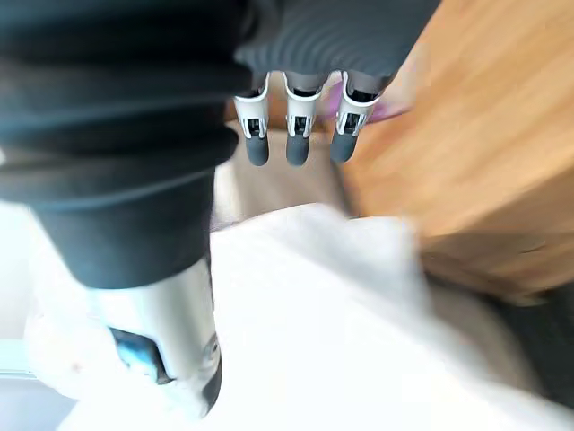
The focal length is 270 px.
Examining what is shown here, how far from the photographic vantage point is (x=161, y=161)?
0.171 ft

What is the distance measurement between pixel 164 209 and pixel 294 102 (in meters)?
0.107

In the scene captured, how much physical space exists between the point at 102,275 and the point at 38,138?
0.031 metres

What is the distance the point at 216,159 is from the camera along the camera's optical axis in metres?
0.060

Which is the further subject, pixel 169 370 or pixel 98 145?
pixel 169 370

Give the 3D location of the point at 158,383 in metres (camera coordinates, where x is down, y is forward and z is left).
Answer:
(0.045, 0.077, 0.034)

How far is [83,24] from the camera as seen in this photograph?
37 millimetres

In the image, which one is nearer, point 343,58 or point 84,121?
point 84,121

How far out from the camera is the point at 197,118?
55 millimetres

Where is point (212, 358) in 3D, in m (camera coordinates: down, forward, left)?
(0.042, 0.085, 0.021)

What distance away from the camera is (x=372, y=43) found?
0.068 m

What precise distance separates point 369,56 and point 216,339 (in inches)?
3.73

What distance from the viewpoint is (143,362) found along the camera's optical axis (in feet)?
0.236

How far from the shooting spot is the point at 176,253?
6.5 cm

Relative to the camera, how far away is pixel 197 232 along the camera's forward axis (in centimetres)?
6.7

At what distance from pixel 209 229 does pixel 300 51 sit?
50 mm

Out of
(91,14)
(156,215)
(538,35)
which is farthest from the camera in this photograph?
(538,35)

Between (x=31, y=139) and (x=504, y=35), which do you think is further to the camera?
(x=504, y=35)

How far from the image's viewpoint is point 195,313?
75 mm

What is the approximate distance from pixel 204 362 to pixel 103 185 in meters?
0.060

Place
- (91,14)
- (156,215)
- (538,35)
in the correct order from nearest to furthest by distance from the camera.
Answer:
(91,14) → (156,215) → (538,35)

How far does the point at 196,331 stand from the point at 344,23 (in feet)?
0.282

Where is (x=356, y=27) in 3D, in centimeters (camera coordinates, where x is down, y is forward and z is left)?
(-4.6, 6.2, -1.8)
